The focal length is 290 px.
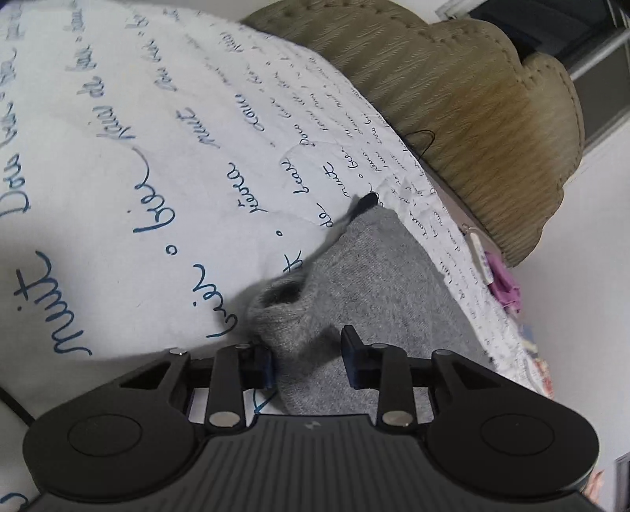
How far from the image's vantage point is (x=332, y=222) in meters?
0.236

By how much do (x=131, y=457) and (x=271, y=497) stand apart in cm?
2.9

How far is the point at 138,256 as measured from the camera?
11.1cm

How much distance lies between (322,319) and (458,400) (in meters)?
0.101

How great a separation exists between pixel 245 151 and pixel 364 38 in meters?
0.683

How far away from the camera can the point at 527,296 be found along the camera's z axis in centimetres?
166.1

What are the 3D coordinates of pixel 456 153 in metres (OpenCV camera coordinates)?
(0.543, -0.411, 0.957)

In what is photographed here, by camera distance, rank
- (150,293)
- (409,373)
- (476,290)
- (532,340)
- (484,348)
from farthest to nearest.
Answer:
1. (532,340)
2. (476,290)
3. (484,348)
4. (150,293)
5. (409,373)

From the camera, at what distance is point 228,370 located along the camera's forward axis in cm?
8.5

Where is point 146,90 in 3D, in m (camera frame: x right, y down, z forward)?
(-0.113, -0.119, 0.155)

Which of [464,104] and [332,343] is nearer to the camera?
[332,343]

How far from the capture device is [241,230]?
162 mm

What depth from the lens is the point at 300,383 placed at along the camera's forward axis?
0.438 ft

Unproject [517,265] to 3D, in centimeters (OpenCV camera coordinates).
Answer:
(153.3, 1.7, 180.2)

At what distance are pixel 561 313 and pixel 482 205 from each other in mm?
1047

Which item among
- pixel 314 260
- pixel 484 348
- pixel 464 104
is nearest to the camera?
pixel 314 260

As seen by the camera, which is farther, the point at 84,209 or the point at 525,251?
the point at 525,251

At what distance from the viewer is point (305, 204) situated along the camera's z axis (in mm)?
222

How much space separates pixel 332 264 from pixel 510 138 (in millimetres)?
1140

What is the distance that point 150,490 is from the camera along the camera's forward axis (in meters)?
0.034

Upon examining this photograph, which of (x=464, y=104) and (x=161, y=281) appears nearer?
(x=161, y=281)

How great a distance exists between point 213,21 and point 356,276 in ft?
1.198

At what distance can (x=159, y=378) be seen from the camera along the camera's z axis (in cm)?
8.3
